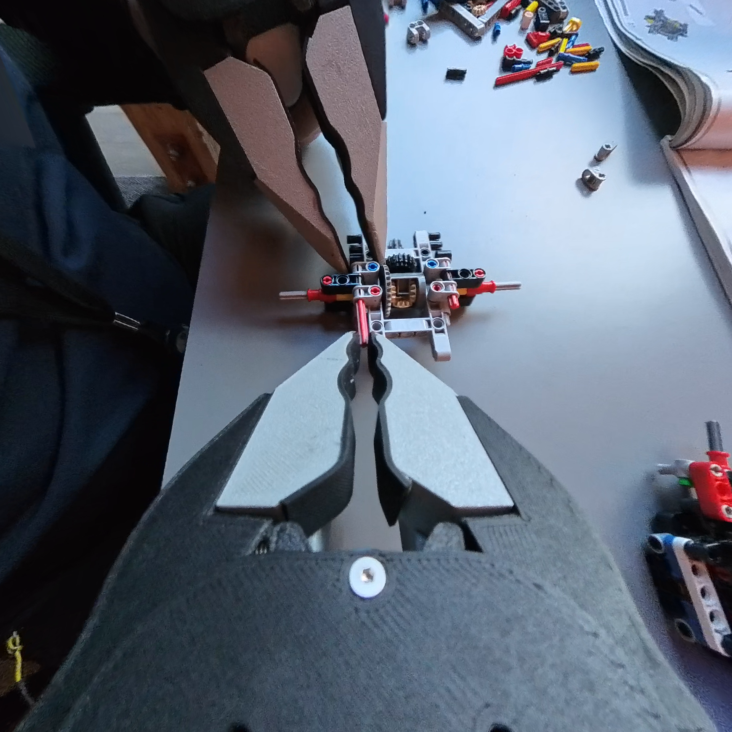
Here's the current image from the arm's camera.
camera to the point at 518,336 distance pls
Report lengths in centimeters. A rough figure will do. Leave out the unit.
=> 18
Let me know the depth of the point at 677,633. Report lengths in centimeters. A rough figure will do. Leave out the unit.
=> 13
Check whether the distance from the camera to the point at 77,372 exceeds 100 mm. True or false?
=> true
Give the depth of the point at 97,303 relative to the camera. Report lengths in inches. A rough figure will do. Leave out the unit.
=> 7
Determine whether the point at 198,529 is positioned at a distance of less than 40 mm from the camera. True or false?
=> false
